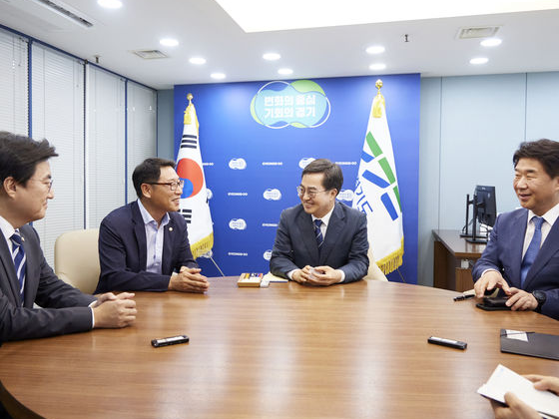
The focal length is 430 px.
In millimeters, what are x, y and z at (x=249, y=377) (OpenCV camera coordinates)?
(-82, 451, 1144)

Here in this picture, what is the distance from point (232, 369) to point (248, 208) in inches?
184

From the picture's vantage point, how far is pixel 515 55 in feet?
15.2

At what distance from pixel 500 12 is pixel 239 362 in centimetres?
353

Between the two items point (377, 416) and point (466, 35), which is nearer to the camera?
point (377, 416)

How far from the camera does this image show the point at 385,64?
16.2 ft

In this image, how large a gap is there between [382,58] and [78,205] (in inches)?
148

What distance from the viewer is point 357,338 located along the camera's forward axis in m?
1.48

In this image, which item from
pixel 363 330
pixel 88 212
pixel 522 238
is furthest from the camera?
pixel 88 212

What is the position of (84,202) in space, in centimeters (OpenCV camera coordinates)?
(-226, -9, 491)

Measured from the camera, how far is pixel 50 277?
6.11ft

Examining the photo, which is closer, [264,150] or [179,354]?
[179,354]

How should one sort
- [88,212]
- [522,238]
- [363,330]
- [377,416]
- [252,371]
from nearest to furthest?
[377,416] → [252,371] → [363,330] → [522,238] → [88,212]

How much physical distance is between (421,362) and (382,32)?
132 inches

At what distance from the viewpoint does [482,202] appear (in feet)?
14.6

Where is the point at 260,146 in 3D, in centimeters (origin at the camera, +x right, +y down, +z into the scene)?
(-26, -86, 577)

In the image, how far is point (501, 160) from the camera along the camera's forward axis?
549 centimetres

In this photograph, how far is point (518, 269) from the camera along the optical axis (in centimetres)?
221

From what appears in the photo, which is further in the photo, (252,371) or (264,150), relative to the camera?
(264,150)

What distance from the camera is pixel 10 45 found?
3.91 metres

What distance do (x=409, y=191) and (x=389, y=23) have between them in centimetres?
234

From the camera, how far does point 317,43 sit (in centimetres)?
418

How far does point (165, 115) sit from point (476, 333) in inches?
227
